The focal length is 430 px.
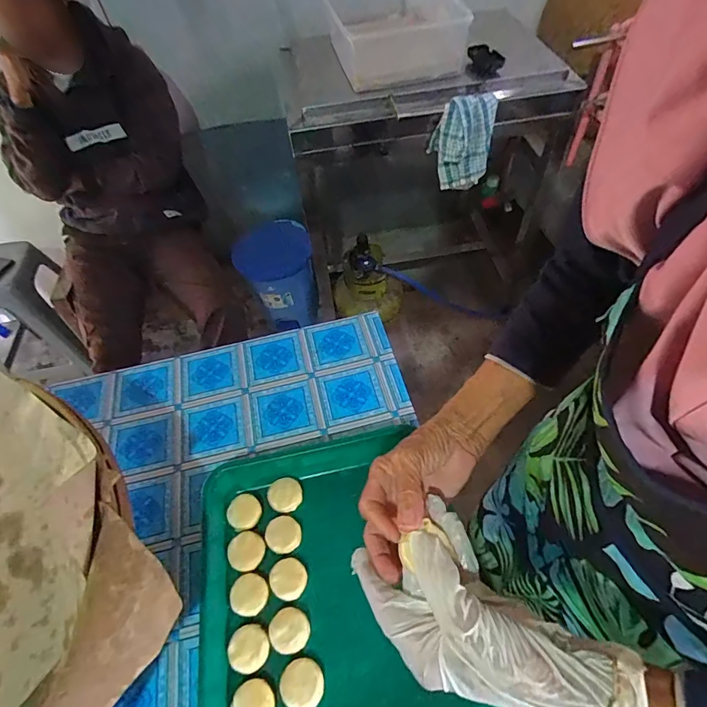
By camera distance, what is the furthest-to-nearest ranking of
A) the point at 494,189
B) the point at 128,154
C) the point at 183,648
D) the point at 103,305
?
the point at 494,189 > the point at 128,154 > the point at 103,305 > the point at 183,648

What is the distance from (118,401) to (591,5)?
1555mm

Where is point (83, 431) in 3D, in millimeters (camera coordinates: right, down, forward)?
(-269, 77, 426)

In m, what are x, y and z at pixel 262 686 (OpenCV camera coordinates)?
(-0.087, 0.319, 0.414)

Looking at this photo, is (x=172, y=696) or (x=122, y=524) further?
(x=172, y=696)

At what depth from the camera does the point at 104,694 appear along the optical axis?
0.31m

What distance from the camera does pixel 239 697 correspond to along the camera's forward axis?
16.07 inches

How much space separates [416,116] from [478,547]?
2.860 ft

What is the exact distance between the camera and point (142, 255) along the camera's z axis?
1209 mm

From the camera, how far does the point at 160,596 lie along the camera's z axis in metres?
0.36

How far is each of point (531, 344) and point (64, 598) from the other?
47.6 centimetres

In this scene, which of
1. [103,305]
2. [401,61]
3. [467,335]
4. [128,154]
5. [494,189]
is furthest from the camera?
[494,189]

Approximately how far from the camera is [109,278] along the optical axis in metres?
1.19

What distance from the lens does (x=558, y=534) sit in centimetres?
44.4

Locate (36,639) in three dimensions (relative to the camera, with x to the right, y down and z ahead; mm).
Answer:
(-266, 240, 360)

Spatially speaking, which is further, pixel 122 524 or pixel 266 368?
pixel 266 368

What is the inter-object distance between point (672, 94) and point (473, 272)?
4.756 ft

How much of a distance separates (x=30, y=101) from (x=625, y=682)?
1494mm

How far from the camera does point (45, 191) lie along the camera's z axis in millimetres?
1199

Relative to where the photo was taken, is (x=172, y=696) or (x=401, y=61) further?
(x=401, y=61)

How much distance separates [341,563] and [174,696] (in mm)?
203

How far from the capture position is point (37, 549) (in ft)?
1.29

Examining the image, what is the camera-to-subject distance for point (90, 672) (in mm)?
309
